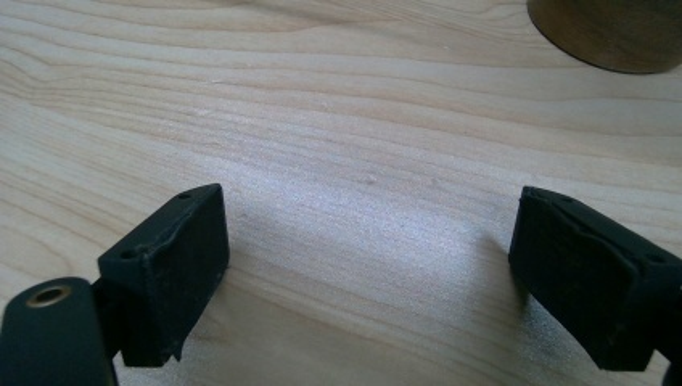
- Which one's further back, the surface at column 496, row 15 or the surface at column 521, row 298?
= surface at column 496, row 15
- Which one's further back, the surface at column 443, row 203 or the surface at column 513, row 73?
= surface at column 513, row 73
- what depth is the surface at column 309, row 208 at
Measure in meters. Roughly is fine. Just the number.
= 0.11
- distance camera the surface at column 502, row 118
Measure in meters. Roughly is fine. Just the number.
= 0.12
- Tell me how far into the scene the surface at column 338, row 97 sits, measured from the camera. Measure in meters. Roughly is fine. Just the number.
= 0.13
